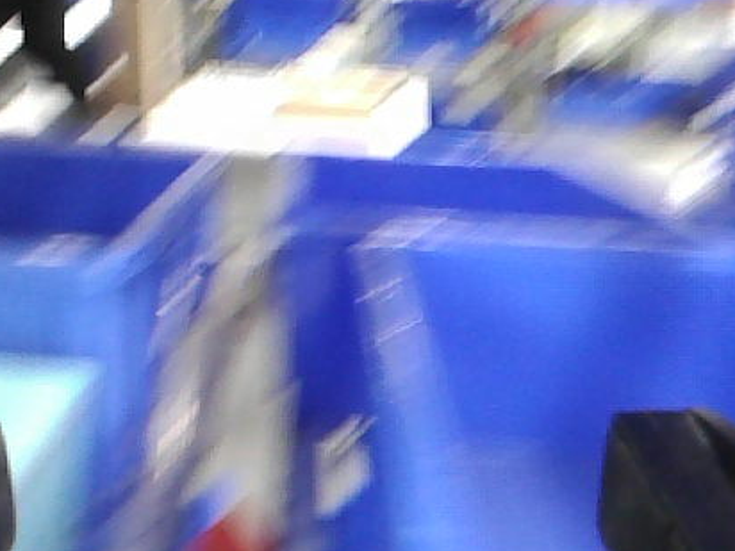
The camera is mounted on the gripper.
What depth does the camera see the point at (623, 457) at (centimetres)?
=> 11.6 cm.
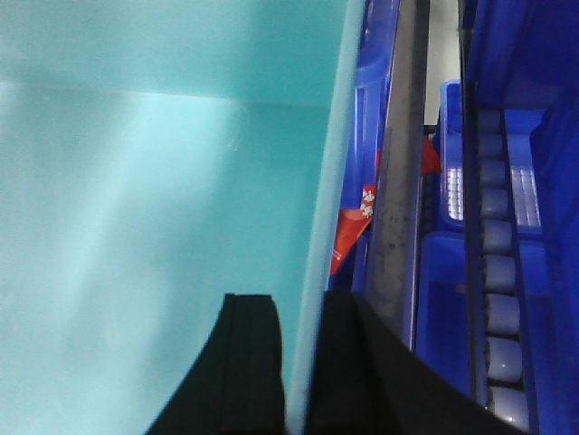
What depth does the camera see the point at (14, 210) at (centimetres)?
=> 22.2 cm.
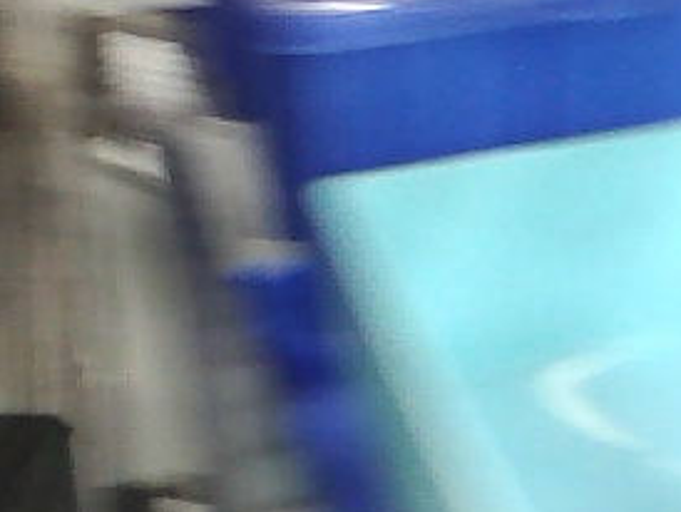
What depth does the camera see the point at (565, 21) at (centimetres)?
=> 49.8 cm.
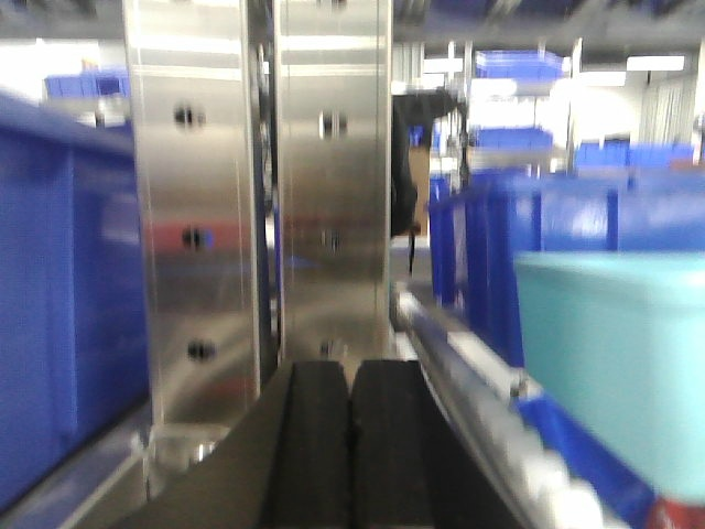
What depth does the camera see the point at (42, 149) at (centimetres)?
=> 25.0 cm.
